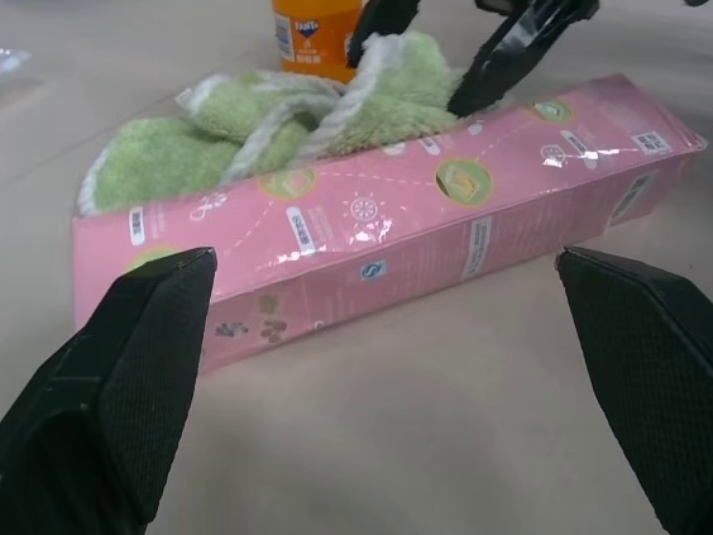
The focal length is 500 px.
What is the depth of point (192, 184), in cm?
26.5
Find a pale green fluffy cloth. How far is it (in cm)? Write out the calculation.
Position in the image: (254, 123)
Edges: (97, 160), (454, 72)
Apparent size = √((454 - 97)² + (160 - 72)²) = 368 px
True size ≈ 19.6 cm
Depth = focal length × true size / apparent size = 500 × 19.6 / 368 = 26.6 cm
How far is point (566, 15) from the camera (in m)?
0.209
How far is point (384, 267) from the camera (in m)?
0.185
